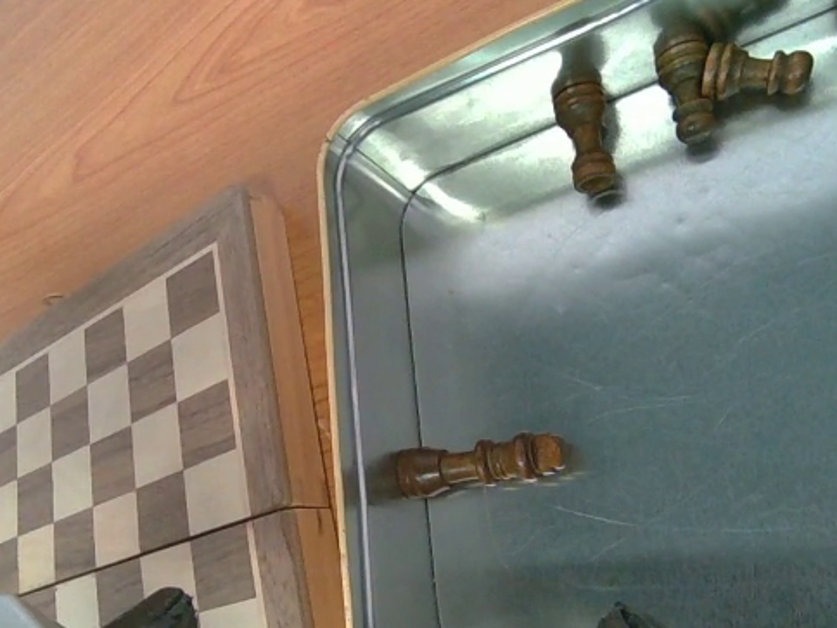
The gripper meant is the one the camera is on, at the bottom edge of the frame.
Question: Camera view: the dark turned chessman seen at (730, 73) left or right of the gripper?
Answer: right

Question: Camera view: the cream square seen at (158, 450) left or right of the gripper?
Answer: left

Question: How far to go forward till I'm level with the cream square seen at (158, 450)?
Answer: about 17.3 centimetres

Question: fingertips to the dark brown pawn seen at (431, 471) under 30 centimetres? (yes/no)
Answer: yes

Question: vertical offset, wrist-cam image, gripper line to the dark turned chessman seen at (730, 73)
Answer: 6.6 centimetres up

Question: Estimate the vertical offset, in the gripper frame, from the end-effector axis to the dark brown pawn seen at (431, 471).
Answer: 5.2 centimetres down

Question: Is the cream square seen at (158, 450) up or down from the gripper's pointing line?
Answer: down

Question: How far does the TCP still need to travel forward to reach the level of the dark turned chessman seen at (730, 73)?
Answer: about 14.7 centimetres

